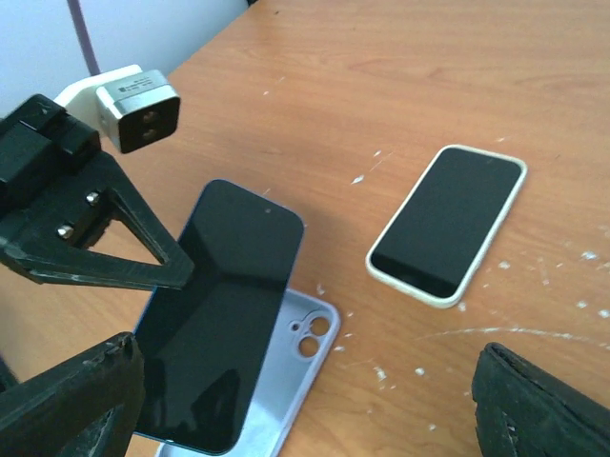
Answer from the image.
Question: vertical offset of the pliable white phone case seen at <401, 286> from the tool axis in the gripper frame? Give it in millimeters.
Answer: down: 92 millimeters

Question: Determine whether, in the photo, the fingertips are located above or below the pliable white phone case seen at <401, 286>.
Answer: below

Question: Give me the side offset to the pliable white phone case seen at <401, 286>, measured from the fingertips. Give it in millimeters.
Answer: right: 68 millimeters

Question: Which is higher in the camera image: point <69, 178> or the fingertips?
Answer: point <69, 178>

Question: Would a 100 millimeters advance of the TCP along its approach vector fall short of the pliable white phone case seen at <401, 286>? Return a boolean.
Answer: true

